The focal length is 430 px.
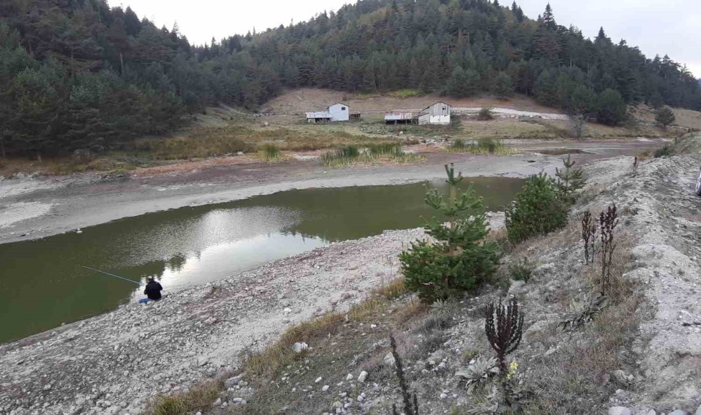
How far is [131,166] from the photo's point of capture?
41844mm

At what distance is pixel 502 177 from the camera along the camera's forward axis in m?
38.7

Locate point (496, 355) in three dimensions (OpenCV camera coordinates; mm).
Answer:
(2192, 2220, 6500)

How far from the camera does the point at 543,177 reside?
45.1 ft

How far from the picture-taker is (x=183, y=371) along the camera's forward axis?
1028cm

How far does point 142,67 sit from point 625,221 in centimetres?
7965

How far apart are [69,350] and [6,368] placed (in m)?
1.44

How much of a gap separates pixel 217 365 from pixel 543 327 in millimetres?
7417

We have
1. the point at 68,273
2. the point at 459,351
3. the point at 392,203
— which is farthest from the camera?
the point at 392,203

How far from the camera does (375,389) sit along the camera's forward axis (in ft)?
22.7

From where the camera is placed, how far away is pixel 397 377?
7.07m

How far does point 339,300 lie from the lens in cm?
1330

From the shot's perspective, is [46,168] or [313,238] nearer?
[313,238]

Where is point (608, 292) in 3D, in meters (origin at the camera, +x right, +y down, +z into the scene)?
(4.19, 1.37, 7.02)

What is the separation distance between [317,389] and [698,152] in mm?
26115

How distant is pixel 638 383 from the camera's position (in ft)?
16.0

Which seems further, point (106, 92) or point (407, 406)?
point (106, 92)

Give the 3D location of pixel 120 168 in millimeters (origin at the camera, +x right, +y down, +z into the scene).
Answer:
(-21787, -3706, 40844)

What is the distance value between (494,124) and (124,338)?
7487 centimetres

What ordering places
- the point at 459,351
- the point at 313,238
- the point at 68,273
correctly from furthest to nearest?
the point at 313,238
the point at 68,273
the point at 459,351

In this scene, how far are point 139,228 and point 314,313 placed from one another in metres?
17.9

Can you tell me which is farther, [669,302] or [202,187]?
[202,187]

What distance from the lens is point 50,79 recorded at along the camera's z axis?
136ft
